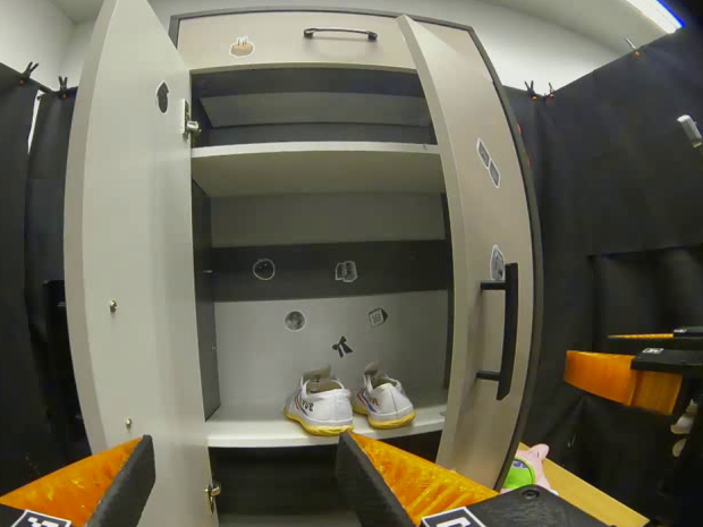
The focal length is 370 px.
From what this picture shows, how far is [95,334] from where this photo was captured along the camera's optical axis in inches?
6.78

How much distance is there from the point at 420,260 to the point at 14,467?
3.896 ft

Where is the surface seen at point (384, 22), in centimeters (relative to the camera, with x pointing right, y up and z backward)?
(9.1, 44.7, -47.5)

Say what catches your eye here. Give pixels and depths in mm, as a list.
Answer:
- cabinet [313, 167]: 522 mm

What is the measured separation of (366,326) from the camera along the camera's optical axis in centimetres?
72.3

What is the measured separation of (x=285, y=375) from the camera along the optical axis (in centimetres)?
68.4

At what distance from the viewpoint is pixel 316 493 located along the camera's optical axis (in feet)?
1.890

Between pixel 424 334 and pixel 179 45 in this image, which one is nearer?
pixel 179 45

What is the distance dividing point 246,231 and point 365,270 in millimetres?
250

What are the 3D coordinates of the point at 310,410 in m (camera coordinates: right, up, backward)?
(-0.048, -0.232, -0.466)

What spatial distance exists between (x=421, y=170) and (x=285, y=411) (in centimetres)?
51.2

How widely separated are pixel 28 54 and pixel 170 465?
1823 mm

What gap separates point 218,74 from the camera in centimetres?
43.5

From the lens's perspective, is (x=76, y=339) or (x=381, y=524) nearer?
(x=381, y=524)

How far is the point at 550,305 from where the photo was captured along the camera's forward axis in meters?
1.027

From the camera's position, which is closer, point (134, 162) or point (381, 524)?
point (381, 524)

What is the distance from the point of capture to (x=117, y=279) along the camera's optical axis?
210 mm

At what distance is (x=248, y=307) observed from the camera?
0.674 meters
